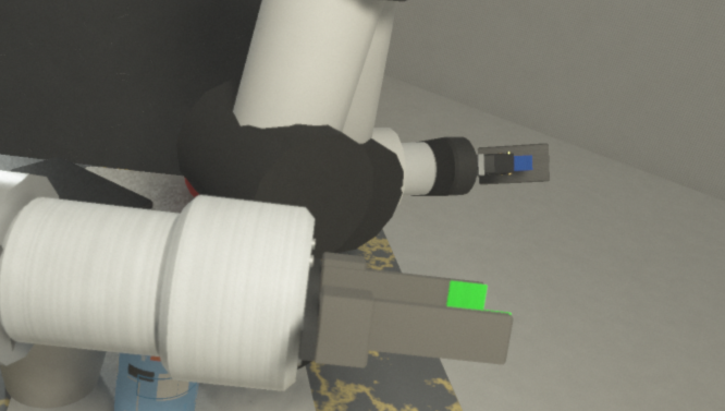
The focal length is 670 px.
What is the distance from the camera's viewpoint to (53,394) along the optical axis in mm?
450

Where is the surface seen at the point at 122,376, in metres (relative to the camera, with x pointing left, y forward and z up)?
(0.151, 0.418, -0.108)

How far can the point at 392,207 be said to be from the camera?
0.636 metres

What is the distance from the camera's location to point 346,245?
621 millimetres

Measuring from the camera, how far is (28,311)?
0.258 metres

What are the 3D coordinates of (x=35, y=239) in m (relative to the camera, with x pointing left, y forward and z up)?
(0.128, 0.260, -0.013)

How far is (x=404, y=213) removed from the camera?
2.422 m

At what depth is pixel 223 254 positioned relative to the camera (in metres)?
0.256

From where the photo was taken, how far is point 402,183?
0.628 m

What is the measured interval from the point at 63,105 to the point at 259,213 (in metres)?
0.836

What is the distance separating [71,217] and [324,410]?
0.304m

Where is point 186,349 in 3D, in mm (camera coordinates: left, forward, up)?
(68, 256, -55)

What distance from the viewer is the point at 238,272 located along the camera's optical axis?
254mm

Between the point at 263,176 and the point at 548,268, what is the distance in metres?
1.964

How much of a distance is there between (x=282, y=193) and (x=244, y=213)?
192mm

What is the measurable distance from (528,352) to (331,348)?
1.629 metres

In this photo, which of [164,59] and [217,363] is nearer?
[217,363]

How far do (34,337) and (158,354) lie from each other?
49mm

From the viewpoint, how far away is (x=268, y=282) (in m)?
0.254
